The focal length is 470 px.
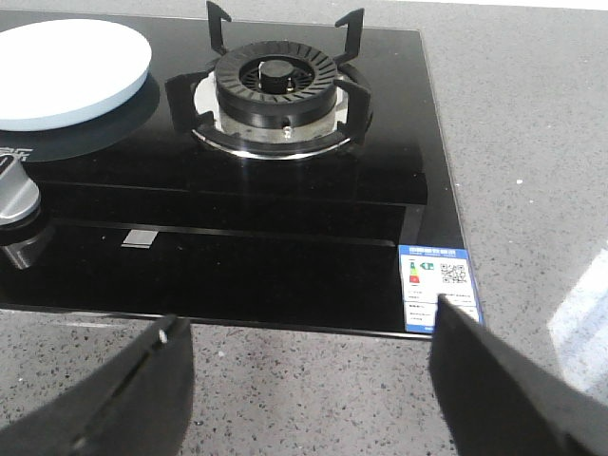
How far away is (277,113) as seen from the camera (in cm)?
38.7

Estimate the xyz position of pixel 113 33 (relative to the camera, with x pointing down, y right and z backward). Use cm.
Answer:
(-19.4, -19.8, -49.9)

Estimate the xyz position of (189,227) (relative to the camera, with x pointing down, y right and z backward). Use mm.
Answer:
(7, -78, -329)

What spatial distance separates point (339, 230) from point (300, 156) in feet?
0.275

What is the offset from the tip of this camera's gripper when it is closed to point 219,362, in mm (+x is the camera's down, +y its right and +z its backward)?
(51, -49, -150)

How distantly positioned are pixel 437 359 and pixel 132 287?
231mm

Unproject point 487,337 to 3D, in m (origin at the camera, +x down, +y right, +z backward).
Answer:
(0.024, 0.038, -0.095)

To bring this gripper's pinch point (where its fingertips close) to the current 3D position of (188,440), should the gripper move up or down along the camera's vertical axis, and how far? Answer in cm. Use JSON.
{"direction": "down", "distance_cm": 8.1}

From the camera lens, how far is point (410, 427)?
0.244 meters

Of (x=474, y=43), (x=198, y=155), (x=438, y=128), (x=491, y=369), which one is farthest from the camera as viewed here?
(x=474, y=43)

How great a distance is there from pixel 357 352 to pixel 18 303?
206 mm

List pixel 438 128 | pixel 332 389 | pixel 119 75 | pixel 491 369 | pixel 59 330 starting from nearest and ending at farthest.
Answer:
pixel 491 369
pixel 332 389
pixel 59 330
pixel 438 128
pixel 119 75

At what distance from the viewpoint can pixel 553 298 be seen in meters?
0.301

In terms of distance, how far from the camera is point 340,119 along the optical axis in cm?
40.4

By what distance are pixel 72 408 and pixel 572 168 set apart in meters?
0.417

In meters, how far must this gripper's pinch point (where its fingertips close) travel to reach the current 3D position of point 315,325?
0.165

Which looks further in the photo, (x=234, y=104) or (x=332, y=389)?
(x=234, y=104)

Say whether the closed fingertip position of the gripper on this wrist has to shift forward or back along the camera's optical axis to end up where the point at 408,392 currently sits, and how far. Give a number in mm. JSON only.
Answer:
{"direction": "forward", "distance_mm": 140}

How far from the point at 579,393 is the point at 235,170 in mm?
318

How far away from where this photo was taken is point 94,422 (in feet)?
0.231

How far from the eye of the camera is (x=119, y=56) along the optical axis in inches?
19.13

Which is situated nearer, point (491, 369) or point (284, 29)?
point (491, 369)

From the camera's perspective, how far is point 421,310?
0.932ft

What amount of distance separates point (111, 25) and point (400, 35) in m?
0.320

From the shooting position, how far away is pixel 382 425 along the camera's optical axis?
0.803ft

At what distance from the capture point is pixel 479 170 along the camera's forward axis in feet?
1.270

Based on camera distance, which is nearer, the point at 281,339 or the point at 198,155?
the point at 281,339
